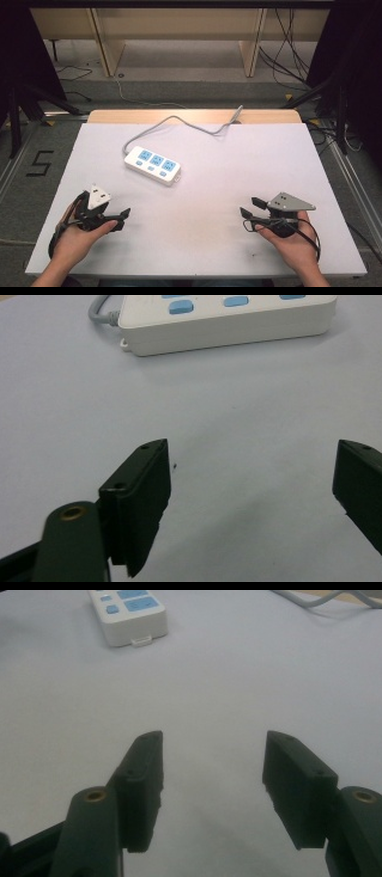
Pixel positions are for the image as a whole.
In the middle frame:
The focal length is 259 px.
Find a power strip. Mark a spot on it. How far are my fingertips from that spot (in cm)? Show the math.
Where the fingertips would meet: pixel (255, 453), depth ≈ 11.2 cm
Power strip: pixel (229, 318), depth ≈ 18.8 cm
Forward = object depth - fingertip depth = 18.8 - 11.2 = 7.6 cm
Right of the fingertips ≈ -1.1 cm
Down from the fingertips ≈ -9.4 cm
Total distance = sqrt(forward^2 + right^2 + down^2) = sqrt(7.6^2 + (-1.1)^2 + (-9.4)^2) = 12.1 cm
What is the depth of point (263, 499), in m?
0.143
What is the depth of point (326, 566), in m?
0.123
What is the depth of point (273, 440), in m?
0.162
